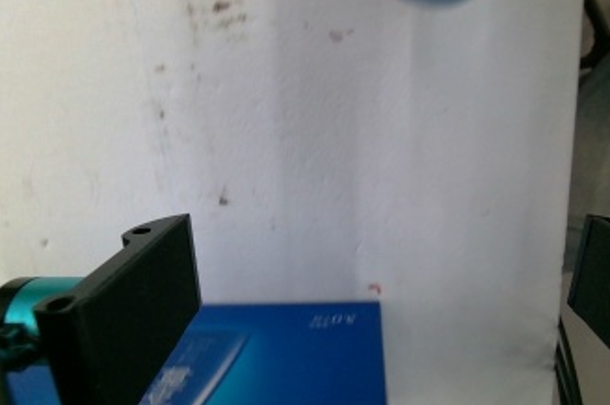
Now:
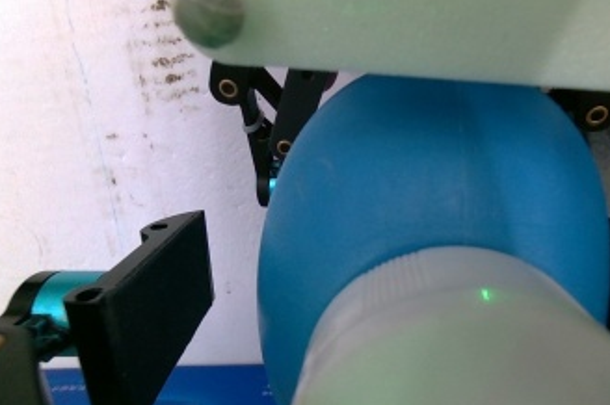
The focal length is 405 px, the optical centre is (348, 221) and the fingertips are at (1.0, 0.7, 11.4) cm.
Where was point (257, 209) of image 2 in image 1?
[303, 141]
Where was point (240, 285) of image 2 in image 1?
[285, 221]
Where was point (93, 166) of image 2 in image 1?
[143, 99]
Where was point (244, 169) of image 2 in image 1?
[291, 100]
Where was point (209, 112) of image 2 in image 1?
[256, 40]
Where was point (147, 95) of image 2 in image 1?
[195, 25]
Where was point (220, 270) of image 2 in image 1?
[265, 205]
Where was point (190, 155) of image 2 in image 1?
[237, 86]
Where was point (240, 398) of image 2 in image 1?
[290, 330]
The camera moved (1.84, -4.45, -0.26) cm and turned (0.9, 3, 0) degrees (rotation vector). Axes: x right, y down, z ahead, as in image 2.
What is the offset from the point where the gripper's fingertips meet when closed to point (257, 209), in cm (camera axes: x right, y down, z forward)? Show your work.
Match in image 1: (303, 141)
Lens distortion: small
Without the rotation = (303, 141) rotated by (-0.9, -3, 0) degrees = (282, 147)
Disparity in y = 147 - 209 = -62 px
Pixels from centre = 147 - 221 = -74 px
Depth = (focal length * move down - pixels from centre * move ahead) / disparity = (405 * (-4.45) - (-74) * (-0.26)) / (-62) = (-1802.25 - 19.24) / (-62) = -1821.49 / (-62) = 29.4 cm
Right of the camera = (x - centre x) * depth / focal length = (257 - 348) * 29.4 / 405 = -6.6 cm
Down from the camera = (y - centre y) * depth / focal length = (209 - 221) * 29.4 / 405 = -0.9 cm
From the fingertips = (right, down, depth) - fingertips = (-6.6, -0.9, 29.4) - (1.0, 0.7, 11.4) = (-7.6, -1.6, 18.0) cm
Would the fingertips close on that exact spot? no
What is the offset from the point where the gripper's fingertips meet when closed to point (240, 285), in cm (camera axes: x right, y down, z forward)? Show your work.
Match in image 1: (285, 221)
Lens distortion: small
Without the rotation = (285, 221) rotated by (-0.9, -3, 0) degrees = (263, 227)
Disparity in y = 227 - 285 = -58 px
Pixels from centre = 227 - 221 = 6 px
Depth = (focal length * move down - pixels from centre * move ahead) / disparity = (405 * (-4.45) - 6 * (-0.26)) / (-58) = (-1802.25 - (-1.56)) / (-58) = -1800.69 / (-58) = 31.0 cm
Right of the camera = (x - centre x) * depth / focal length = (240 - 348) * 31.0 / 405 = -8.3 cm
Down from the camera = (y - centre y) * depth / focal length = (285 - 221) * 31.0 / 405 = 4.9 cm
From the fingertips = (right, down, depth) - fingertips = (-8.3, 4.9, 31.0) - (1.0, 0.7, 11.4) = (-9.3, 4.2, 19.6) cm
Would the fingertips close on that exact spot? no
